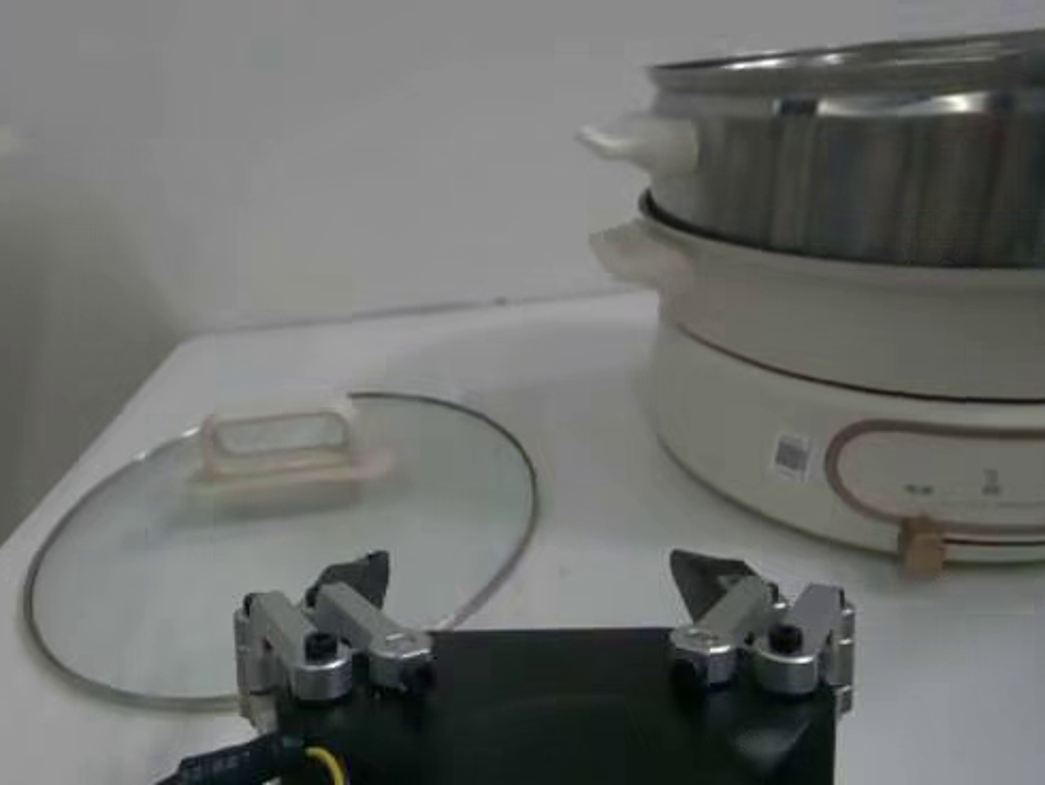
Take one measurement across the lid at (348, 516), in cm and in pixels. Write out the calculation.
Real size ≈ 28.1 cm
Edges: (31, 630), (523, 454)
Apparent size = √((523 - 31)² + (630 - 454)²) = 523 px
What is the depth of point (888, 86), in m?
0.25
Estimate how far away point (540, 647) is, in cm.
16.1
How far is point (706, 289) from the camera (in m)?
0.34
